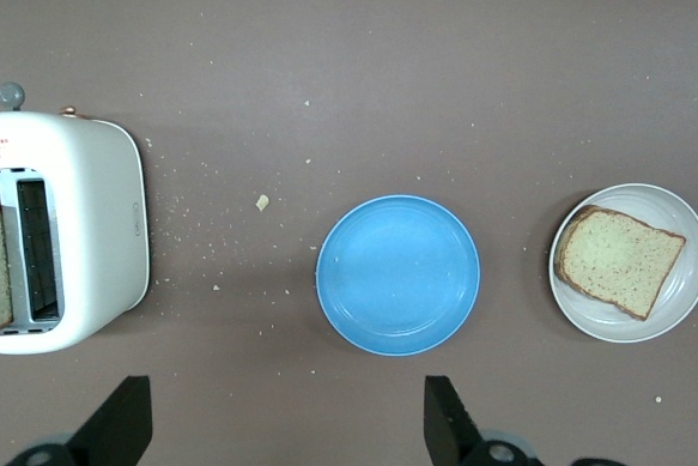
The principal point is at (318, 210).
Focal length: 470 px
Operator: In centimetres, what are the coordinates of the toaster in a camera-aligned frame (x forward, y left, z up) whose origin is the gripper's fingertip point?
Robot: (24.3, 21.4, 9.4)
